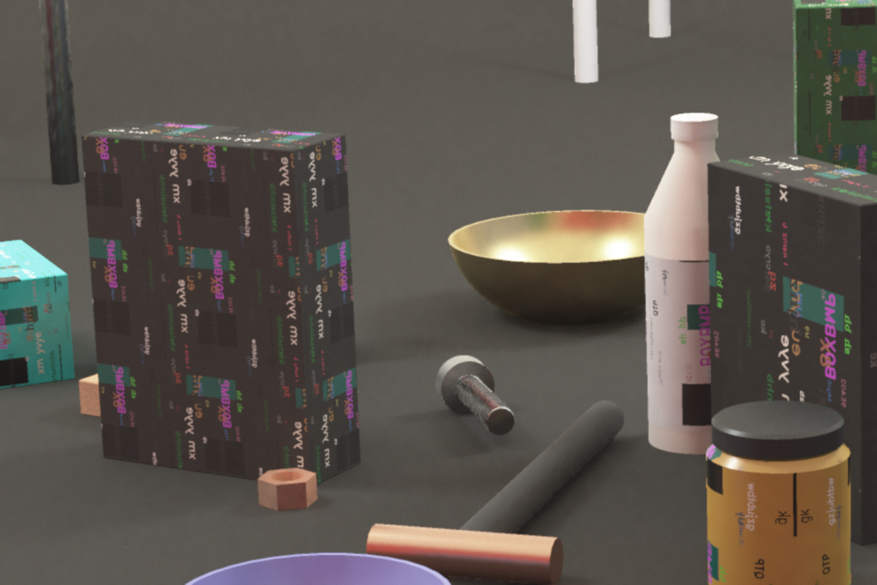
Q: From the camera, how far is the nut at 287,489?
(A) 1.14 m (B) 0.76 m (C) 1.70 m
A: (C)
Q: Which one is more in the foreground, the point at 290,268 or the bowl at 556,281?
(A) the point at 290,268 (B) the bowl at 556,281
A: (A)
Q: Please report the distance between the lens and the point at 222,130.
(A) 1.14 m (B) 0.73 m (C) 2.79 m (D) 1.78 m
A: (D)
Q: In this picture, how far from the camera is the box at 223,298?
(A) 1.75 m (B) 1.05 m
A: (A)
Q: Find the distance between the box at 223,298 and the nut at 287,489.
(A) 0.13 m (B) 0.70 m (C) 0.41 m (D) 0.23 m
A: (A)
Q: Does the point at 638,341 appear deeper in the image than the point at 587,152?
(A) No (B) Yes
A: (A)
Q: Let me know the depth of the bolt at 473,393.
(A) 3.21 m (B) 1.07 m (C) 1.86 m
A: (C)
